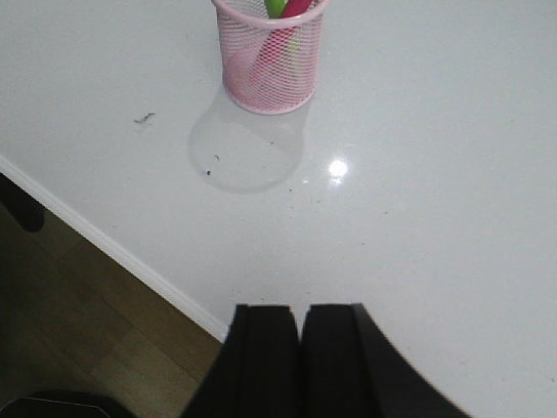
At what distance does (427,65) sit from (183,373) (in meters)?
0.833

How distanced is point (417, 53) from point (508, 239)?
0.625 feet

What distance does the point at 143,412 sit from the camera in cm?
102.1

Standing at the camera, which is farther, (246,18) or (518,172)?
(518,172)

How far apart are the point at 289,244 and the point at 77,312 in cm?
88.9

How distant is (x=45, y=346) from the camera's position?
1.078 m

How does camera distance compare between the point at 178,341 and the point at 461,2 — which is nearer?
the point at 461,2

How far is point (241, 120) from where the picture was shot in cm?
41.9

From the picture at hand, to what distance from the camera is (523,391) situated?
323 millimetres

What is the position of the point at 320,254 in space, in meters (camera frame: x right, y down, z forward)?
(0.031, 0.033, 0.365)

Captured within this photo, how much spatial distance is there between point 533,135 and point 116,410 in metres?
0.926

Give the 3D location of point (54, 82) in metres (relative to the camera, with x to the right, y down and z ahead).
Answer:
(-0.188, -0.106, 0.433)

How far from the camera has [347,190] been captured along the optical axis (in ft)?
1.281

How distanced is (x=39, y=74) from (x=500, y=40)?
41.4 cm

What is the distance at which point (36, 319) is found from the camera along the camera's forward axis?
3.627ft

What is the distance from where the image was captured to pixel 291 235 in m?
0.371

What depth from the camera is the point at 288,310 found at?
11.0 centimetres

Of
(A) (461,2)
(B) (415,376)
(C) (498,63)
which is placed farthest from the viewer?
(A) (461,2)

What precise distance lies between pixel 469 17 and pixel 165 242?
0.356 meters

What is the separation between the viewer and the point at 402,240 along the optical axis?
371mm

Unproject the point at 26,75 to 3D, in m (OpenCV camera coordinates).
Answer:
(-0.213, -0.113, 0.435)

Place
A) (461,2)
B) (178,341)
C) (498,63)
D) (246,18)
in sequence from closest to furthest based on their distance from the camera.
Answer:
1. (246,18)
2. (498,63)
3. (461,2)
4. (178,341)
